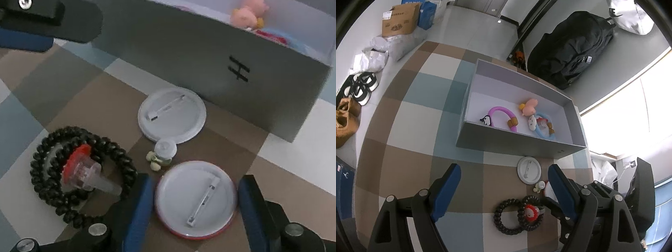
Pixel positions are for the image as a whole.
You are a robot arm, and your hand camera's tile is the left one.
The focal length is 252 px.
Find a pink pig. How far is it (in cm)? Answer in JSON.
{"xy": [249, 10], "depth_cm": 18.4}
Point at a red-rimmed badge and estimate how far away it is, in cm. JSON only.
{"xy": [195, 200], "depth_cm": 12.1}
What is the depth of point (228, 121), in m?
0.153
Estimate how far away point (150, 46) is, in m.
0.153
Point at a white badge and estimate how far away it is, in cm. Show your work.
Location: (172, 114)
Opposite edges: (138, 111), (206, 118)
Size in pixels = √((206 - 138)² + (118 - 111)²) = 68 px
Physical size ≈ 4.2 cm
Distance from the camera = focal length · physical size / size in pixels = 252 · 4.2 / 68 = 15.6 cm
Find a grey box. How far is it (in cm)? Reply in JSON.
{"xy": [190, 45], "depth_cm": 13.2}
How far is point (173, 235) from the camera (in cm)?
11.6
